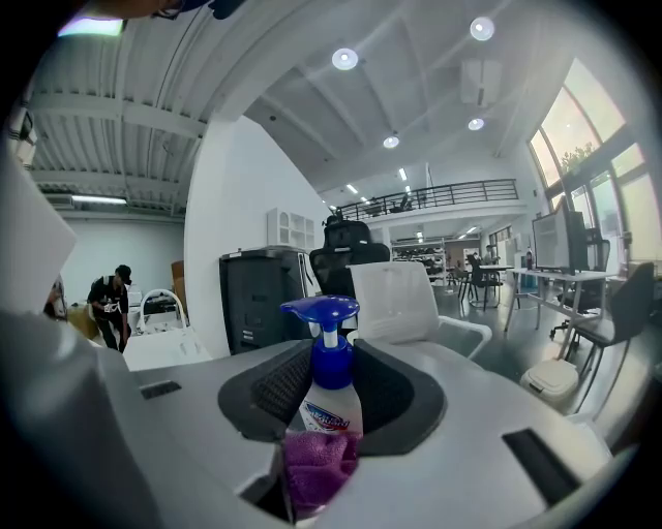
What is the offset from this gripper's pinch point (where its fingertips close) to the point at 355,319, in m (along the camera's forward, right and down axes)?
(0.831, 0.150, 0.301)

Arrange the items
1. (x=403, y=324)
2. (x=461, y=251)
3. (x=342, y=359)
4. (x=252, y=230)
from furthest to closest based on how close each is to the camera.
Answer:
(x=461, y=251), (x=252, y=230), (x=403, y=324), (x=342, y=359)

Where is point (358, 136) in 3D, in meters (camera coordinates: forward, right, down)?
(4.769, 0.952, -4.624)

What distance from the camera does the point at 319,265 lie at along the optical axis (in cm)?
102.1

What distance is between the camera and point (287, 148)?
4.878 m

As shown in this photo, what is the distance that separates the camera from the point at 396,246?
5.763 meters

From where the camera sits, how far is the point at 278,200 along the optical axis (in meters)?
2.674

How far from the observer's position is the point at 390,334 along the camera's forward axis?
0.719 m

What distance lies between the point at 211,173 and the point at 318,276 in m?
1.206

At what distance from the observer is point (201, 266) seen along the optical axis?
0.942 m

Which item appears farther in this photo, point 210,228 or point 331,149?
point 331,149

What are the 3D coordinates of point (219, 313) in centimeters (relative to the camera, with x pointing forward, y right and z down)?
(102.7, -87.0, 39.2)

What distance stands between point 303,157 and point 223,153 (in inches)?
216.65

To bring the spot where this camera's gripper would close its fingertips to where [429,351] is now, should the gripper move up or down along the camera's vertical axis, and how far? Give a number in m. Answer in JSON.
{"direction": "down", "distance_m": 0.376}

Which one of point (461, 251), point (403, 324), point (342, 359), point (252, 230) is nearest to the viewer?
point (342, 359)

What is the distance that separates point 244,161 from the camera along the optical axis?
203.1 centimetres

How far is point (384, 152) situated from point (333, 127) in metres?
2.108

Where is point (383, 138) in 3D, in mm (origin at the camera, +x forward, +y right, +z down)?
(4751, 1885, -4611)

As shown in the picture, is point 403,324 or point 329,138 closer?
point 403,324

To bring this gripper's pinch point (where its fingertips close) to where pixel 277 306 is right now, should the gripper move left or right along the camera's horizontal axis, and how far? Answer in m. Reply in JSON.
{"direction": "left", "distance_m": 0.358}

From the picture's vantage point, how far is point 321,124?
14.233 feet

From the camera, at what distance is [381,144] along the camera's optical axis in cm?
496.7

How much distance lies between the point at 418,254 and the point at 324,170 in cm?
515.1

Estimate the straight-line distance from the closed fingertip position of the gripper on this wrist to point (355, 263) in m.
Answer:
0.810

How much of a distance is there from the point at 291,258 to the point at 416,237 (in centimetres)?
639.9

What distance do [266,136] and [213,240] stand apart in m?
2.673

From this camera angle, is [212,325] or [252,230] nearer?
[212,325]
